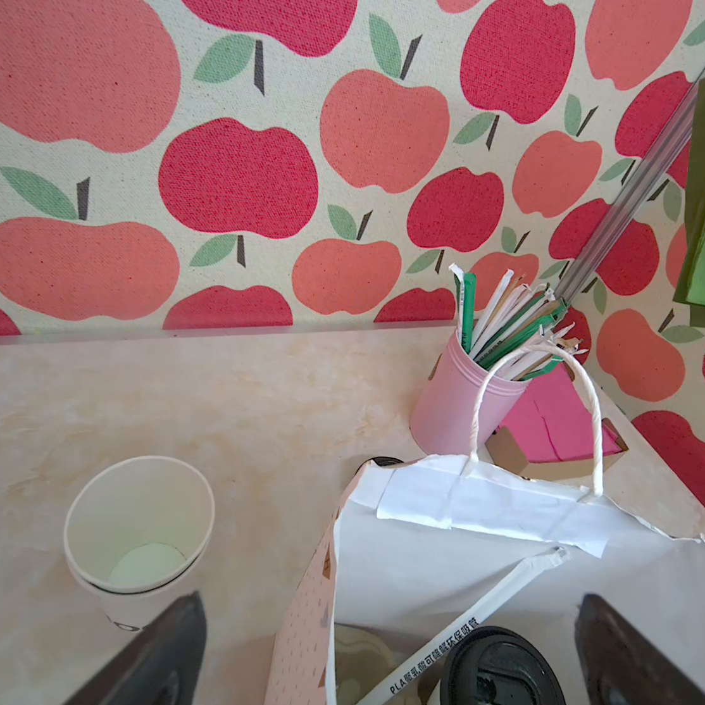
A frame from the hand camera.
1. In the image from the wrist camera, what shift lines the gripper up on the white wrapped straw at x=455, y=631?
right by 0.047 m, down by 0.203 m
